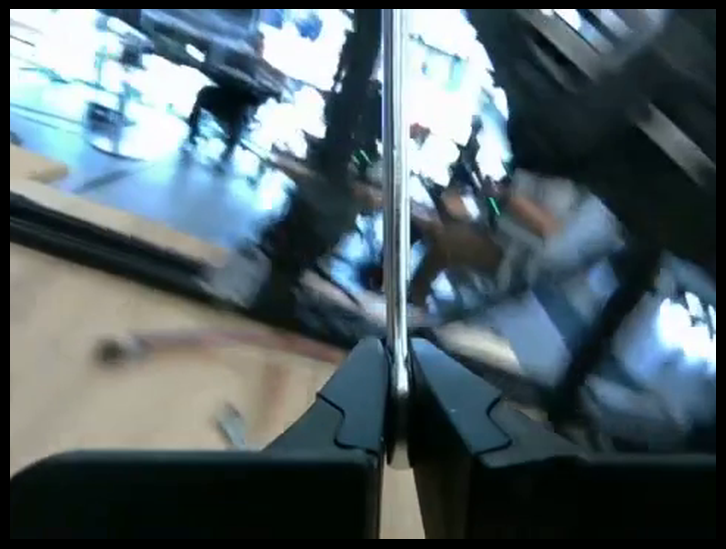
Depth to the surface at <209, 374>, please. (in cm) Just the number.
42.7
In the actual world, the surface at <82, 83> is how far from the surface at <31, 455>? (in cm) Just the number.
441.4
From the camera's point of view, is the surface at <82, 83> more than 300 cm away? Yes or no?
yes
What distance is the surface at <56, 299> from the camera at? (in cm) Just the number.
44.6
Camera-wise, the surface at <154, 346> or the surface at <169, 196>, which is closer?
surface at <154, 346>
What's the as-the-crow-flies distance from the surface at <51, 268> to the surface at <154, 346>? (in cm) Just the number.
16.1
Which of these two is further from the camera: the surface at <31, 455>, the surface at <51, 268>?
surface at <51, 268>
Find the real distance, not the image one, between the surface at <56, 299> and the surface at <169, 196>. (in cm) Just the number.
289.7
